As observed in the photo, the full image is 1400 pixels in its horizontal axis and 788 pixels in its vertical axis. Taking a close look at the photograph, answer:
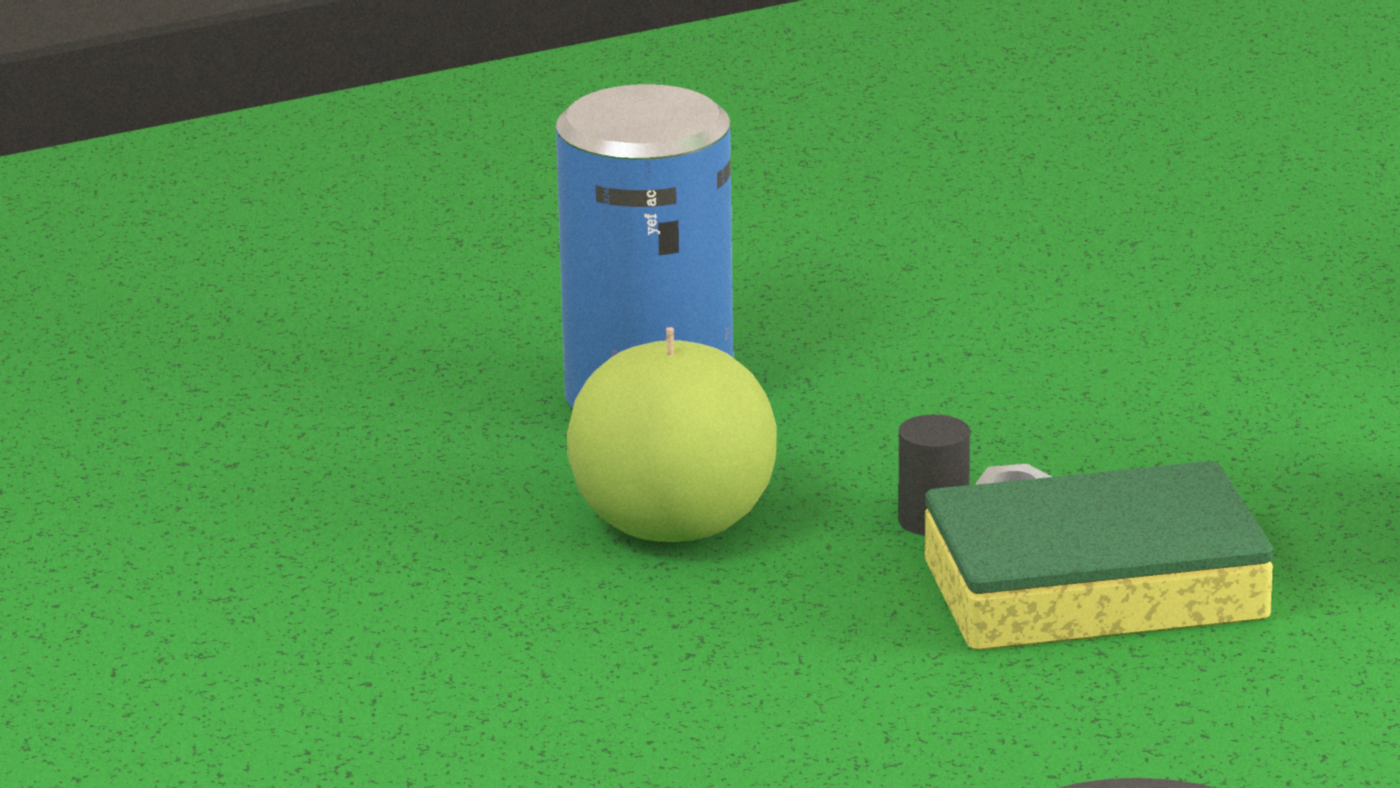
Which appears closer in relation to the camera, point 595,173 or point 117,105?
point 595,173

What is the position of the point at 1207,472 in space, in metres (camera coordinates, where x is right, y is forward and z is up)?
(0.184, 1.637, -0.029)

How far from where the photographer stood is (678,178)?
1687 mm

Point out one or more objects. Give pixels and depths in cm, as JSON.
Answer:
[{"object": "sponge", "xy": [1097, 555], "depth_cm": 158.1}, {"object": "cylinder", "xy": [929, 463], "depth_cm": 164.5}]

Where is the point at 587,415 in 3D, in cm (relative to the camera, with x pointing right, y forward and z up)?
(-4.1, 163.2, -0.8)

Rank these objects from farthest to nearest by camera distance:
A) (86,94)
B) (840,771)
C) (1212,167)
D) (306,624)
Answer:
(86,94) → (1212,167) → (306,624) → (840,771)

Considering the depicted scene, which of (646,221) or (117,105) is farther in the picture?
(117,105)

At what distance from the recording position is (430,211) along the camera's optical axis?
1.931m

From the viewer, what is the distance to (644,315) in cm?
170.9

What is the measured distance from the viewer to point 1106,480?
1.633 meters

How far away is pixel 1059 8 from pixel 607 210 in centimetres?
49.8

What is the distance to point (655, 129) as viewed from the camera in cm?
169.4

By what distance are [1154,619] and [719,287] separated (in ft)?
0.775

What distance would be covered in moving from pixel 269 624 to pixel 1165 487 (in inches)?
12.83

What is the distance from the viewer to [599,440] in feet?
5.329

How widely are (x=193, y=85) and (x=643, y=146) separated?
3.006 ft

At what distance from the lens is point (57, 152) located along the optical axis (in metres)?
1.995

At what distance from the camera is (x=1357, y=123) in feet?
6.567
